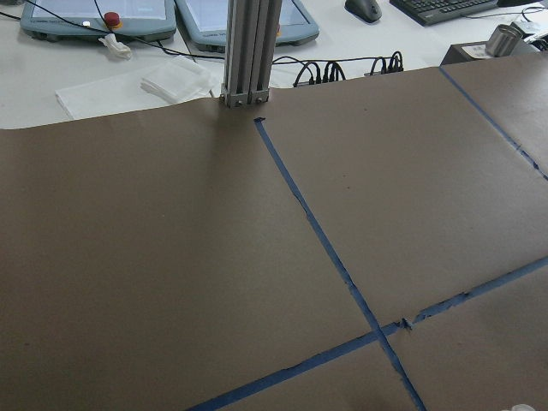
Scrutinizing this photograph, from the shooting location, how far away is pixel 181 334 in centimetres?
39.0

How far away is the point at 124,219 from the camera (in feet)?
1.50

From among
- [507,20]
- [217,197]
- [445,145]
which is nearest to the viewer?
[217,197]

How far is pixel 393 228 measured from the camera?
510mm

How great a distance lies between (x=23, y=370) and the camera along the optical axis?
350mm

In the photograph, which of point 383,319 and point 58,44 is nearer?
point 383,319

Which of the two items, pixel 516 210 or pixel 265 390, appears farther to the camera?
pixel 516 210

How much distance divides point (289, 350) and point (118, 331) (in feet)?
0.55

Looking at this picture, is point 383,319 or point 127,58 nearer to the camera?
point 383,319

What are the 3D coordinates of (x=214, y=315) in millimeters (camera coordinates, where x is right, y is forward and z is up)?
(-61, 406, -110)

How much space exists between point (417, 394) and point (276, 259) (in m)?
0.20

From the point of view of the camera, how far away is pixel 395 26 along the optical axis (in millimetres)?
1040

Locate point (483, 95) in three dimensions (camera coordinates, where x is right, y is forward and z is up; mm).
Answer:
(382, 728, 206)

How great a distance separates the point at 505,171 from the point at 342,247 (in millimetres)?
318

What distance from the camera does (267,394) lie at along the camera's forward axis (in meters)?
0.37

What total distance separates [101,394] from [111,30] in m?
0.70

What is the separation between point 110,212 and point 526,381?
48.8 cm

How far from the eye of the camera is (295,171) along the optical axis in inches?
21.32

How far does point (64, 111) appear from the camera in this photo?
2.235ft

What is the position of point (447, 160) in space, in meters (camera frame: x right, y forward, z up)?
(0.262, 0.605, 0.072)

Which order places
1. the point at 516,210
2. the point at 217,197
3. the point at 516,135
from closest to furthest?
the point at 217,197 < the point at 516,210 < the point at 516,135

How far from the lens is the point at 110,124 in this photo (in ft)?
1.77

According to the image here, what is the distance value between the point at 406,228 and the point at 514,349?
0.582 ft
